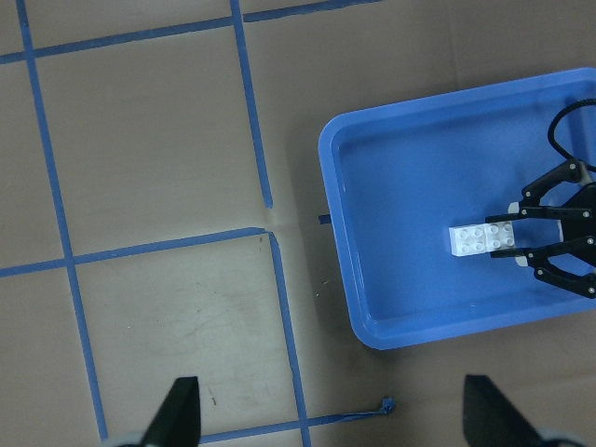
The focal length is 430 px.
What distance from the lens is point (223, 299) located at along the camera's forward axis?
514mm

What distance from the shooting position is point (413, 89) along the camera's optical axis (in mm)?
501

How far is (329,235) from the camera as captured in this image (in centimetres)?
51.1

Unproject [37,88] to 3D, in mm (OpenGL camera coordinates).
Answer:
(-303, 159, -497)

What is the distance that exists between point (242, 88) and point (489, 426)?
17.71 inches

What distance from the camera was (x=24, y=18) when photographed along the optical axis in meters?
0.492

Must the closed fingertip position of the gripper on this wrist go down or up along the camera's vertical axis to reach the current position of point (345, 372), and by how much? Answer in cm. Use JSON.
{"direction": "down", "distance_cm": 12.1}

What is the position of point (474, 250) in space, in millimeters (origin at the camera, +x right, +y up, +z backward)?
(198, -28, -492)

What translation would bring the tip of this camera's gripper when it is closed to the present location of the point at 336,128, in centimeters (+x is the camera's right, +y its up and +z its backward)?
(2.7, 16.3, -30.9)

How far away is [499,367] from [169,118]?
19.40 inches

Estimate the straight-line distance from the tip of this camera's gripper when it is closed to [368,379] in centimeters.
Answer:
39.0

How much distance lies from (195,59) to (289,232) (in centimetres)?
22.7

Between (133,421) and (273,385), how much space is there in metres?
0.175

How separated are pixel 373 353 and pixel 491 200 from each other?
0.229 metres

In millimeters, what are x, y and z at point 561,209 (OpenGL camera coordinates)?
(254, 16, -421)

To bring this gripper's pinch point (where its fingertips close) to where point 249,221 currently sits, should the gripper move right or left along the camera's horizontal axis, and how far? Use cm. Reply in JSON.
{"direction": "left", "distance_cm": 7.3}

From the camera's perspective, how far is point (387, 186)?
0.506 meters

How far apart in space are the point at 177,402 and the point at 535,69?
53.9 centimetres

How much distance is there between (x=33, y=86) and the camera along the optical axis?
0.497 metres

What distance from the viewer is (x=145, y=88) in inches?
19.62

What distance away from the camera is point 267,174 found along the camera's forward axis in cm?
50.6

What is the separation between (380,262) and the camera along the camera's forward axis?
512 millimetres
